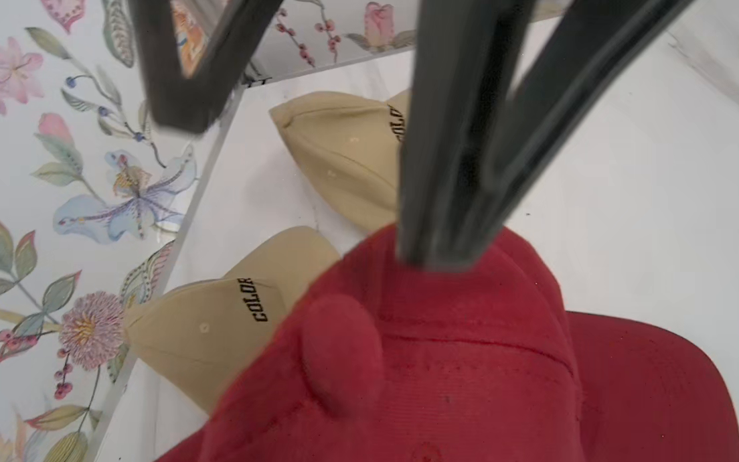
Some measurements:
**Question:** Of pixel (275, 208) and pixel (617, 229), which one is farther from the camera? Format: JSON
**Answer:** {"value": "pixel (275, 208)"}

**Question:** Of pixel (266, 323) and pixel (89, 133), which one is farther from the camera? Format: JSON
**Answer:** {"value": "pixel (89, 133)"}

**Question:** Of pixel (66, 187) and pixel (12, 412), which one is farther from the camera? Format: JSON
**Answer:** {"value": "pixel (66, 187)"}

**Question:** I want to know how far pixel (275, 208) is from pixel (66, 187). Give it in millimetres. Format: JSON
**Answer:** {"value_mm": 249}

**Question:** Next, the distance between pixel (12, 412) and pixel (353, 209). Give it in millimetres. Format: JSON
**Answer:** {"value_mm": 411}

